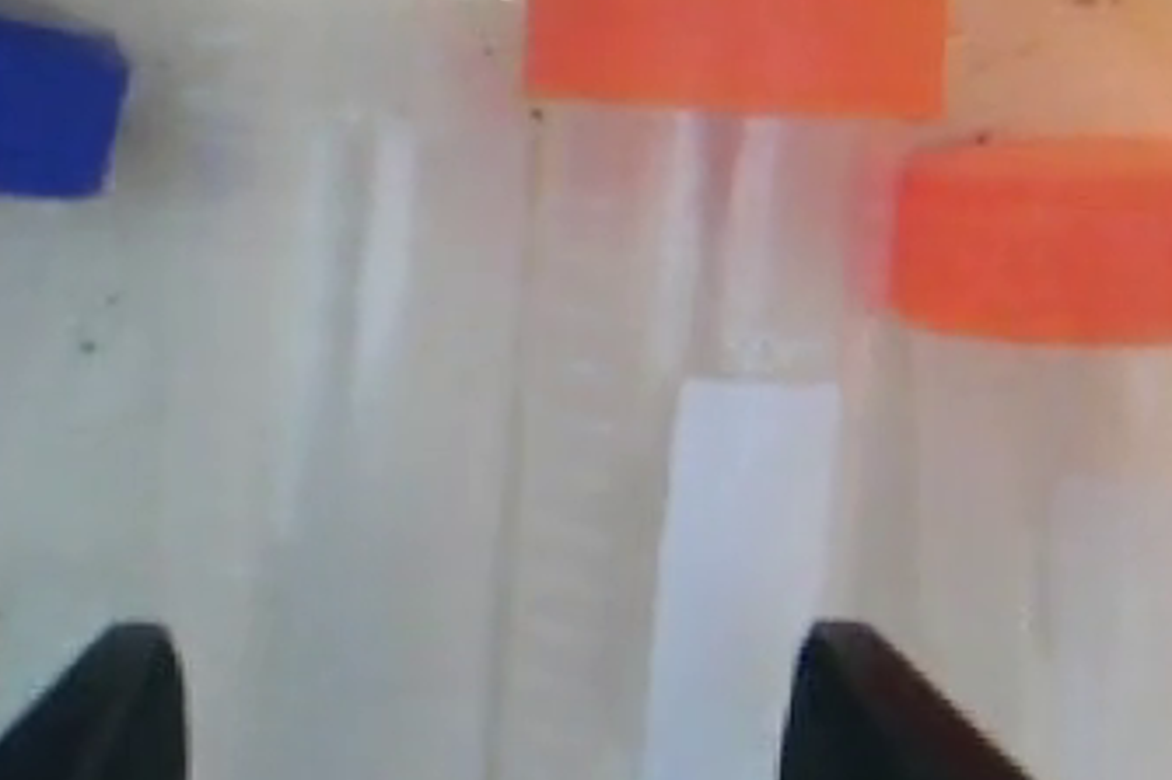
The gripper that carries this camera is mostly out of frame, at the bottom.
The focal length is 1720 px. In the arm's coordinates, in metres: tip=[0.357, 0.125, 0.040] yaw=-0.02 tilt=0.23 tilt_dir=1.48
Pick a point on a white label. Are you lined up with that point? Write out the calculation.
White label: at (722, 634)
Going straight down, the gripper lands at: (481, 575)
Offset right in the picture ≈ 0.022 m
Offset up in the picture ≈ -0.005 m
Picture right, in the arm's axes = (cos(yaw), sin(yaw)) = (cos(-0.02), sin(-0.02)) = (1.000, -0.020)
Picture up, in the arm's axes = (-sin(yaw), cos(yaw)) = (0.020, 1.000)
Move = offset right × picture right + offset up × picture up = 0.022 × (1.000, -0.020) + (-0.005) × (0.020, 1.000) = (0.022, -0.005) m
New position = tip + move = (0.357, 0.125) + (0.022, -0.005) = (0.379, 0.120) m
Distance to move = √(0.022² + (-0.005)²) = 0.023 m
Lined up (within 0.02 m)? 0.023 ≥ 0.02, so no
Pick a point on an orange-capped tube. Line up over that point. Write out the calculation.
Orange-capped tube: at (652, 750)
Going straight down, the gripper lands at: (481, 575)
Offset right in the picture ≈ 0.016 m
Offset up in the picture ≈ -0.016 m
Picture right, in the arm's axes = (cos(yaw), sin(yaw)) = (cos(-0.02), sin(-0.02)) = (1.000, -0.020)
Picture up, in the arm's axes = (-sin(yaw), cos(yaw)) = (0.020, 1.000)
Move = offset right × picture right + offset up × picture up = 0.016 × (1.000, -0.020) + (-0.016) × (0.020, 1.000) = (0.016, -0.016) m
New position = tip + move = (0.357, 0.125) + (0.016, -0.016) = (0.373, 0.109) m
Distance to move = √(0.016² + (-0.016)²) = 0.023 m
Already lined up (within 0.02 m)? 0.023 ≥ 0.02, so no
